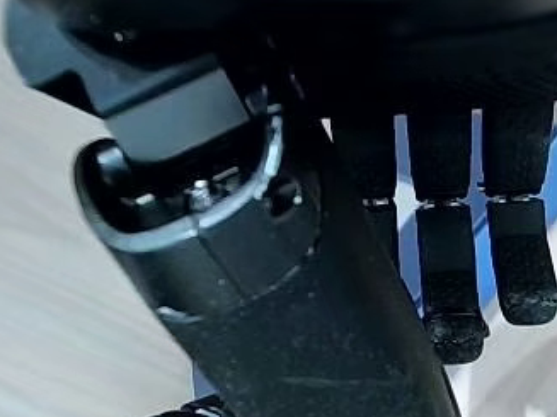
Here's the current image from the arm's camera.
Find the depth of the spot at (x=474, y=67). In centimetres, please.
6.7 cm or so.
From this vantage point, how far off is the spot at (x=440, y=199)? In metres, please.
About 0.146 m from the camera.
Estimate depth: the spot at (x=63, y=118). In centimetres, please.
About 40.3 cm from the camera.
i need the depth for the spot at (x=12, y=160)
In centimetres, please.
40.5 cm from the camera.
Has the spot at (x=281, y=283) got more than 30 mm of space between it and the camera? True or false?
true
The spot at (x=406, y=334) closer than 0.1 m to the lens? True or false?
true
